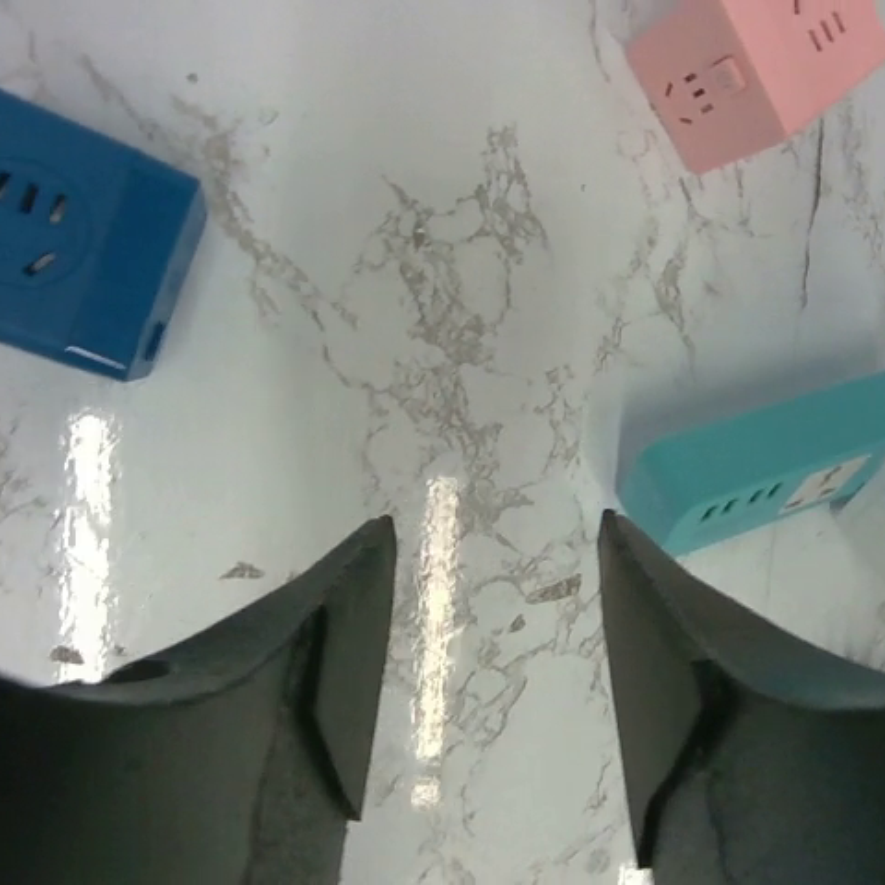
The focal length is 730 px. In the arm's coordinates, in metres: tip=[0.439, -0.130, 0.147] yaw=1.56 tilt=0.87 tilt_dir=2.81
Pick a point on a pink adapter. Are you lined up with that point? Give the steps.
Pink adapter: pixel (736, 74)
Spot straight below the gripper: (377, 473)
Gap right in the picture ≈ 0.117 m
Gap up in the picture ≈ 0.140 m
Picture right, in the arm's axes = (cos(yaw), sin(yaw)) = (cos(1.56), sin(1.56)) = (0.011, 1.000)
Picture up, in the arm's axes = (-sin(yaw), cos(yaw)) = (-1.000, 0.011)
Move = gap right × picture right + gap up × picture up = 0.117 × (0.011, 1.000) + 0.140 × (-1.000, 0.011) = (-0.139, 0.119) m
Goal = tip + move = (0.439, -0.130) + (-0.139, 0.119) = (0.300, -0.011) m
Length of the move = √((-0.139)² + 0.119²) = 0.183 m
Lined up (within 0.02 m)? 0.183 ≥ 0.02, so no
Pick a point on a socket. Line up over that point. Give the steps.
Socket: pixel (52, 238)
Spot straight below the gripper: (377, 473)
Gap right in the picture ≈ -0.092 m
Gap up in the picture ≈ 0.069 m
Picture right, in the arm's axes = (cos(yaw), sin(yaw)) = (cos(1.56), sin(1.56)) = (0.011, 1.000)
Picture up, in the arm's axes = (-sin(yaw), cos(yaw)) = (-1.000, 0.011)
Move = gap right × picture right + gap up × picture up = -0.092 × (0.011, 1.000) + 0.069 × (-1.000, 0.011) = (-0.070, -0.091) m
Goal = tip + move = (0.439, -0.130) + (-0.070, -0.091) = (0.369, -0.221) m
Length of the move = √((-0.070)² + (-0.091)²) = 0.115 m
Lined up before the move (within 0.02 m)? 0.115 ≥ 0.02, so no
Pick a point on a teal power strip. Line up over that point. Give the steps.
Teal power strip: pixel (707, 483)
Spot straight below the gripper: (377, 473)
Gap right in the picture ≈ 0.114 m
Gap up in the picture ≈ -0.004 m
Picture right, in the arm's axes = (cos(yaw), sin(yaw)) = (cos(1.56), sin(1.56)) = (0.011, 1.000)
Picture up, in the arm's axes = (-sin(yaw), cos(yaw)) = (-1.000, 0.011)
Move = gap right × picture right + gap up × picture up = 0.114 × (0.011, 1.000) + (-0.004) × (-1.000, 0.011) = (0.005, 0.114) m
Goal = tip + move = (0.439, -0.130) + (0.005, 0.114) = (0.444, -0.016) m
Length of the move = √(0.005² + 0.114²) = 0.114 m
Lined up before the move (within 0.02 m)? 0.114 ≥ 0.02, so no
